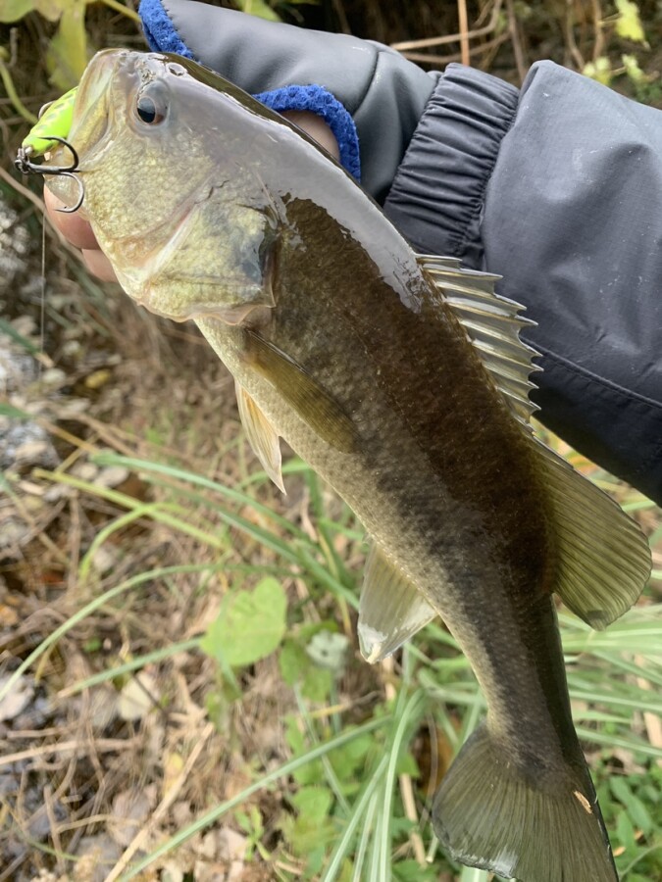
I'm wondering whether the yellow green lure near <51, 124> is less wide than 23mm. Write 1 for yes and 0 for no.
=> 1
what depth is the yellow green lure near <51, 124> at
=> 308mm.
